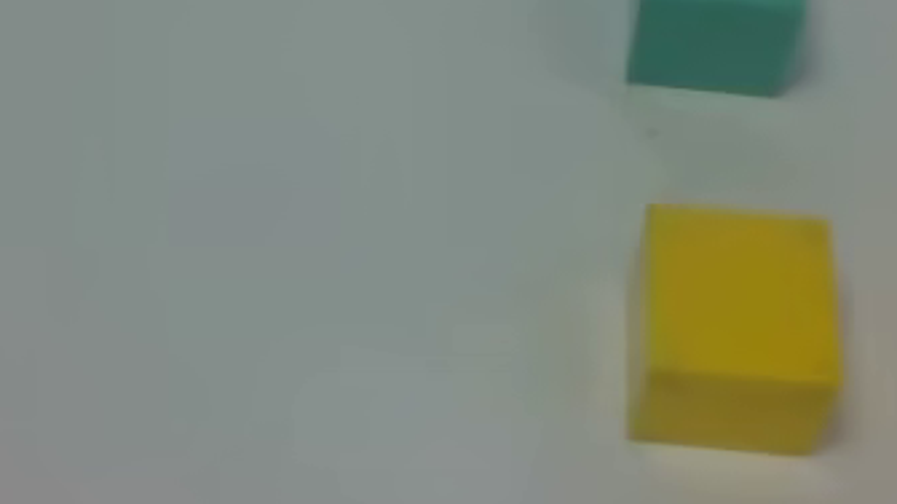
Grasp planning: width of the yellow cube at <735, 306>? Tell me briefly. About 4.2cm across.
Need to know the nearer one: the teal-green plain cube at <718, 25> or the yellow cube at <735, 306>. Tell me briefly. The yellow cube sits closer.
